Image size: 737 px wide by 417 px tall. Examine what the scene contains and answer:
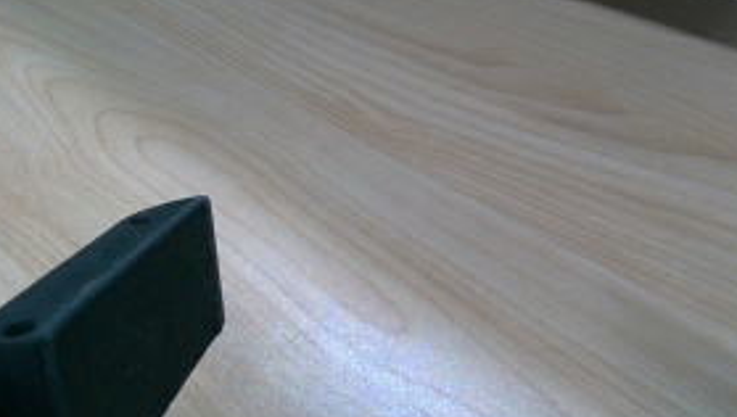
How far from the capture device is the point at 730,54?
36.2 cm

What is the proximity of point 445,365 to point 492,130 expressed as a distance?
0.14 meters

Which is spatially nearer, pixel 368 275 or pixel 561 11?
pixel 368 275

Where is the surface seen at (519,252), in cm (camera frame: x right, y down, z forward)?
(5.9, 1.7, 21.9)

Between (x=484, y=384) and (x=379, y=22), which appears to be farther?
(x=379, y=22)

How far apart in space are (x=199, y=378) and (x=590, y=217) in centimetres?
16.0

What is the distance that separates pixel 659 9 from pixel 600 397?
0.36 m

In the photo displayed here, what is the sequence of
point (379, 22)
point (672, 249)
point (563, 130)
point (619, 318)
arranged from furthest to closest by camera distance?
point (379, 22), point (563, 130), point (672, 249), point (619, 318)

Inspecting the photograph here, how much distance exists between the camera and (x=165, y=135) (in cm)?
27.2

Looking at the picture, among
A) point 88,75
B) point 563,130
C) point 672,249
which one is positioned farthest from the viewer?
point 88,75

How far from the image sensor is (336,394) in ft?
0.57

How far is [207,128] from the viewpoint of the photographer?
10.92 inches

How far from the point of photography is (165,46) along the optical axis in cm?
33.8

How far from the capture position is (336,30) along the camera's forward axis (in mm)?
364

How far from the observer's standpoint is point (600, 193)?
24.6cm

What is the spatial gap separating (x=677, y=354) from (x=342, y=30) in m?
0.27

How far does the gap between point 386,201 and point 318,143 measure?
51mm

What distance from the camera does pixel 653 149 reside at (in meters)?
0.27

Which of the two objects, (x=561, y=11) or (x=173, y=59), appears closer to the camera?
(x=173, y=59)

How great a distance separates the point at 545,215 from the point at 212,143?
151 mm

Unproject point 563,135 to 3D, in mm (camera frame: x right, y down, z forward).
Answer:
(99, -37, 280)

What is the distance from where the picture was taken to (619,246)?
0.22 m

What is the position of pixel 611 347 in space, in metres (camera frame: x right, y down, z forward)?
(0.081, 0.047, 0.186)
